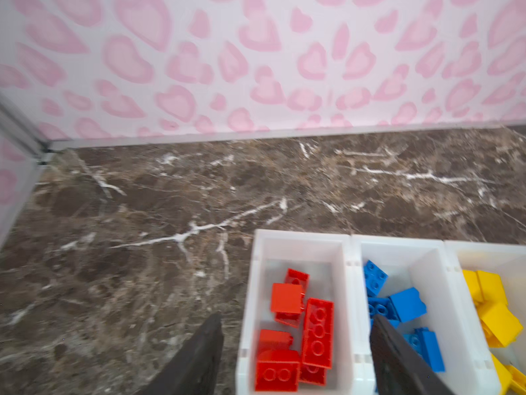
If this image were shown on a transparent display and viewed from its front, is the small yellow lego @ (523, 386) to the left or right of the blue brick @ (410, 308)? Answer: right
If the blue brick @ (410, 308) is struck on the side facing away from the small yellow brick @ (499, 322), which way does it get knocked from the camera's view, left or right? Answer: right
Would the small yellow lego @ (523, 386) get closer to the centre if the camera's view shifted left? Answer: no
